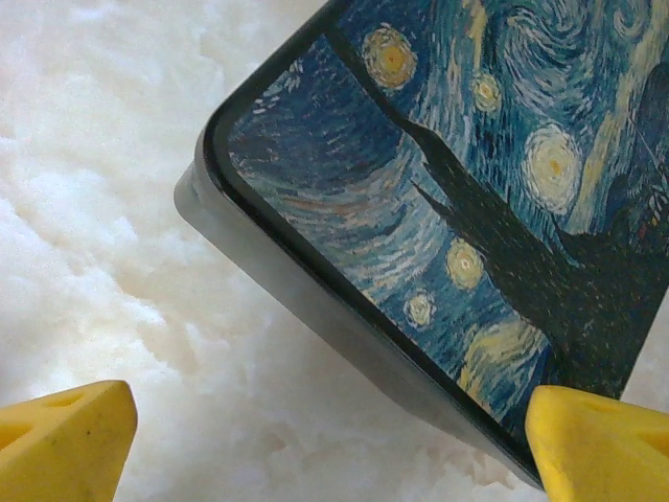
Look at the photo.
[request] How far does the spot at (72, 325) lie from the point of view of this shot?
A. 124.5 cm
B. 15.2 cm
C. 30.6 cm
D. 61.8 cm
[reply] B.
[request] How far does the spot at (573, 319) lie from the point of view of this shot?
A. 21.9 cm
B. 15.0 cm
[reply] B.
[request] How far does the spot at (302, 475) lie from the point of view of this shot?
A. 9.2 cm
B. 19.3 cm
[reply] B.
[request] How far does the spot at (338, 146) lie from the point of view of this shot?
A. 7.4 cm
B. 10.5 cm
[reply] B.
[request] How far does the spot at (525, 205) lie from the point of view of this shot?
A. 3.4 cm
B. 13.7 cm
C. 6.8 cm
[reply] B.
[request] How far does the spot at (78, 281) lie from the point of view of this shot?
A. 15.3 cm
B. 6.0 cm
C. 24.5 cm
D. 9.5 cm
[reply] A.
